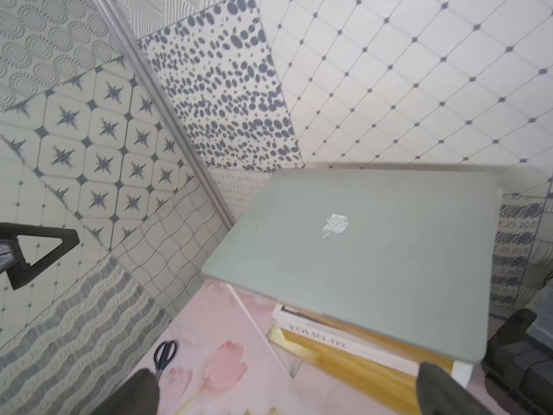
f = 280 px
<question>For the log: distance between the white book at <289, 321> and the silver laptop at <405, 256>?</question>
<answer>259 millimeters.</answer>
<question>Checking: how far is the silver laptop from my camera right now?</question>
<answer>275 millimeters.</answer>
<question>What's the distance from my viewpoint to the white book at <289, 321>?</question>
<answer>474 millimeters.</answer>
